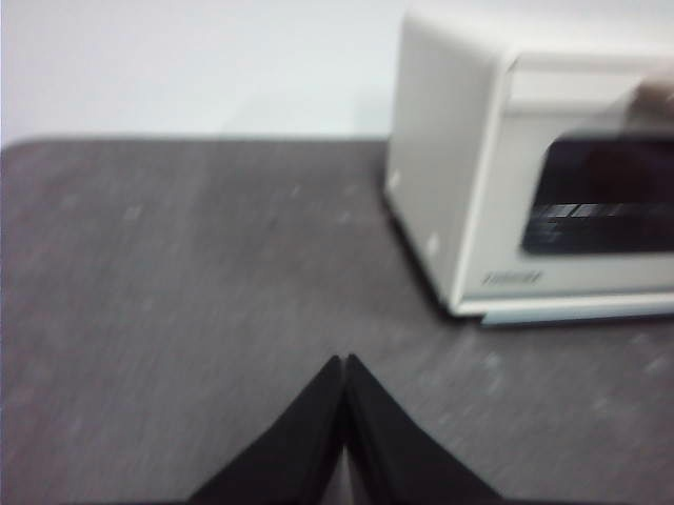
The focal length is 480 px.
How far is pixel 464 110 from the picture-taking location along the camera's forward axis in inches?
11.33

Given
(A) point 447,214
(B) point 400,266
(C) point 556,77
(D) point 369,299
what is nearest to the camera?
(C) point 556,77

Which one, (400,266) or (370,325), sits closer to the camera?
(370,325)

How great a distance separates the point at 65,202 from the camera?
50.9 cm

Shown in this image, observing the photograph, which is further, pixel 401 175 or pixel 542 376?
pixel 401 175

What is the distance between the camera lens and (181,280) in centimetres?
40.0

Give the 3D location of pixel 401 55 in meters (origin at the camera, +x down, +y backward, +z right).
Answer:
(-0.175, -0.423, 0.050)

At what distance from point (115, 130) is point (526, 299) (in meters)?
0.615

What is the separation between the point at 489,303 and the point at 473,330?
0.035 metres

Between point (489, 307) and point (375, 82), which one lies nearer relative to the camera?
point (489, 307)

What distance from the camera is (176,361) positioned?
32.2 cm

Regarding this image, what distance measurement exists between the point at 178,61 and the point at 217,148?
0.127 m

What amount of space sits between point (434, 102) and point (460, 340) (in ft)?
0.571

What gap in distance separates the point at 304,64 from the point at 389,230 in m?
0.332

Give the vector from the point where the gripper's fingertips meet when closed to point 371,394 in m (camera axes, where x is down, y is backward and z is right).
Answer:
(-0.001, 0.027, 0.004)

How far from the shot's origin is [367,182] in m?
0.595

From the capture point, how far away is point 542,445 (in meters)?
0.280

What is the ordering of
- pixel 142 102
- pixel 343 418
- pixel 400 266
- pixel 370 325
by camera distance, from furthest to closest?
pixel 142 102, pixel 400 266, pixel 370 325, pixel 343 418

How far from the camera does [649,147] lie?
0.287 m

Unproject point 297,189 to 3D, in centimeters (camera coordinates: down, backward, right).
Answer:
(-7.5, -56.6, -5.6)

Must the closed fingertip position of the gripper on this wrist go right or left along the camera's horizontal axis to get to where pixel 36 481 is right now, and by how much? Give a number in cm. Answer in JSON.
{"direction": "left", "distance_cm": 16.0}

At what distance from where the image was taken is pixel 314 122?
73.6cm

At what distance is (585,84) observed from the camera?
25.7cm

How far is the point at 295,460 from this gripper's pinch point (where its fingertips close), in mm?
48

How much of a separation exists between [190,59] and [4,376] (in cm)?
49.5

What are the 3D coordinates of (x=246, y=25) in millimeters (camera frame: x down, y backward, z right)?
(-308, -650, -132)

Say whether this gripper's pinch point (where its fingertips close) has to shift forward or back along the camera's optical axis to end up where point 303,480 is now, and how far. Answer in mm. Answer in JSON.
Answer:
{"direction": "back", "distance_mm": 48}
